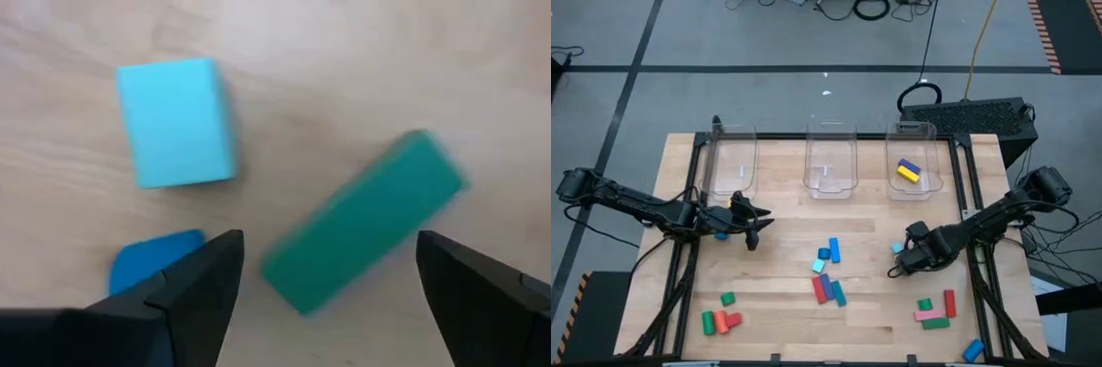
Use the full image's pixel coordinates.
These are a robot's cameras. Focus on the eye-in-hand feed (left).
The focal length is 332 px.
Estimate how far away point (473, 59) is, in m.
0.115
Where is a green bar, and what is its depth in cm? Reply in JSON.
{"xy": [364, 220], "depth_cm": 11.5}
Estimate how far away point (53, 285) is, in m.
0.130
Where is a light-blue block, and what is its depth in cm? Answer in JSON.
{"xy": [175, 121], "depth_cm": 10.2}
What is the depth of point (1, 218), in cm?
12.4
